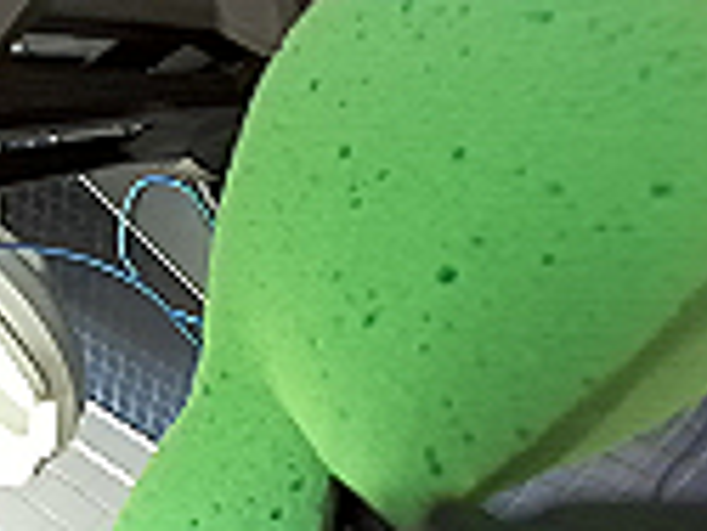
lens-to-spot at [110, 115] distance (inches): 8
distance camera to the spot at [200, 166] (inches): 17
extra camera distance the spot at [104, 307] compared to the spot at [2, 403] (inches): 10
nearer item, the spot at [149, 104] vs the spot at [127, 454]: spot at [149, 104]
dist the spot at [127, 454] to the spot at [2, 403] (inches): 17
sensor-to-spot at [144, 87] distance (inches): 9
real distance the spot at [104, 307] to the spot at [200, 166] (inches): 28
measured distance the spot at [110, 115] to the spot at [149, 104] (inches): 1
